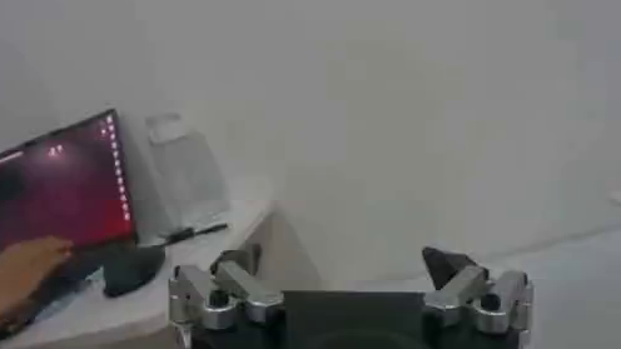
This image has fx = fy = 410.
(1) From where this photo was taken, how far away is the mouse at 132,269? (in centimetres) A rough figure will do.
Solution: 52 cm
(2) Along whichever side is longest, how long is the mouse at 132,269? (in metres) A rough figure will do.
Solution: 0.08 m
